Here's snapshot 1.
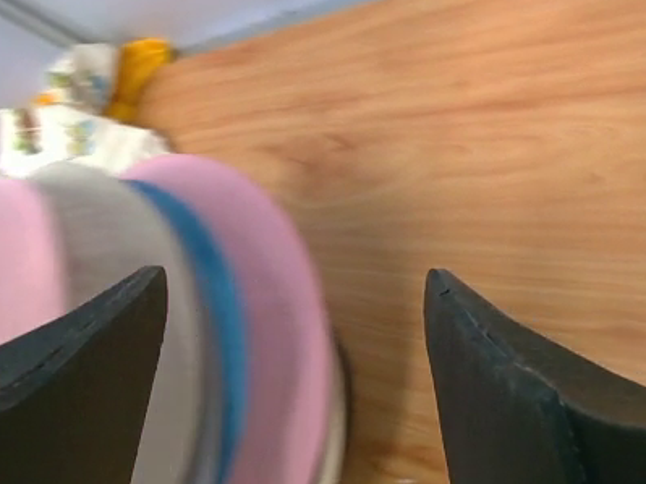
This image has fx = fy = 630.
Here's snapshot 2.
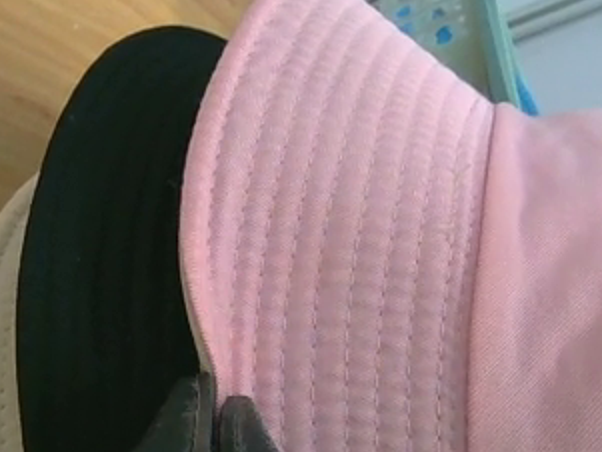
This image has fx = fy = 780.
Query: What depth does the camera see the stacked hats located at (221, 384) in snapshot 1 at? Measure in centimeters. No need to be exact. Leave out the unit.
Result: 27
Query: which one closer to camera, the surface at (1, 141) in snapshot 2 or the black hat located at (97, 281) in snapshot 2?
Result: black hat located at (97, 281) in snapshot 2
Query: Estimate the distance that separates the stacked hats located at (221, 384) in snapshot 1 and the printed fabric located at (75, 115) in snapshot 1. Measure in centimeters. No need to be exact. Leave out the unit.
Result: 55
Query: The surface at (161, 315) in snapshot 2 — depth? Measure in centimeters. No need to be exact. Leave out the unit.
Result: 16
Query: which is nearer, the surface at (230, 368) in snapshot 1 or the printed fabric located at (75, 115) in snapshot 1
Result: surface at (230, 368) in snapshot 1
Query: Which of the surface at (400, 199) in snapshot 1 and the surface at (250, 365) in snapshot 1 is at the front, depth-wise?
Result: surface at (250, 365) in snapshot 1
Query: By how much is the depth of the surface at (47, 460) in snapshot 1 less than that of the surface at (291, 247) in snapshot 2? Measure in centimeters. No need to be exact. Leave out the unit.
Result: 7
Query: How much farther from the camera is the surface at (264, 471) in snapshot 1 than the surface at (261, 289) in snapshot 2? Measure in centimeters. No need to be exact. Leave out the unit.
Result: 14
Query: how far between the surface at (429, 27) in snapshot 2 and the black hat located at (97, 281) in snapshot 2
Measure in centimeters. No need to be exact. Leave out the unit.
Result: 37
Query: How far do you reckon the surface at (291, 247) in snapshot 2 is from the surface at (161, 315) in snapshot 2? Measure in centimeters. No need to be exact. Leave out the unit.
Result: 3
